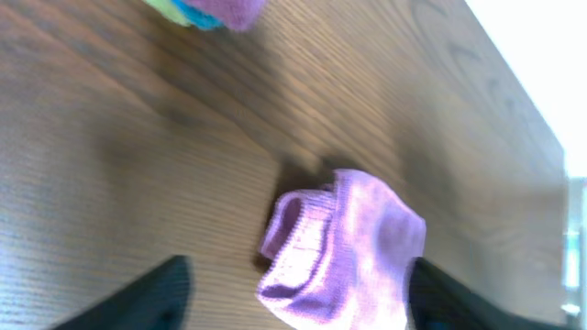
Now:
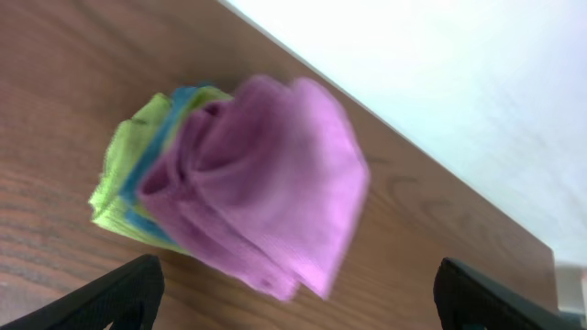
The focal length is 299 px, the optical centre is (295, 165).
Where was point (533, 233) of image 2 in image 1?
[554, 128]
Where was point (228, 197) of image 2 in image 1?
out of view
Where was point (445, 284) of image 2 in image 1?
on the gripper
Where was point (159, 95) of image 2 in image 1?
out of view
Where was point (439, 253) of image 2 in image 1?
[465, 113]
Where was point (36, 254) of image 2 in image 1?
out of view
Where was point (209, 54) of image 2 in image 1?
out of view
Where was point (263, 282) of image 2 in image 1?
out of view
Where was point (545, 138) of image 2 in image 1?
out of view
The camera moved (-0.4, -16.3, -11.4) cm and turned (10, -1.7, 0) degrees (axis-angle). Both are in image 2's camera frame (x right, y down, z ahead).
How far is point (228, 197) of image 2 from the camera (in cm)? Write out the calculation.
Match in image 1: out of view, so can't triangulate
Depth by eye: about 18.4 cm
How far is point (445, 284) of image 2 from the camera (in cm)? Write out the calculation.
Match in image 1: it moves with the camera, so can't triangulate
Depth by eye: about 8.8 cm
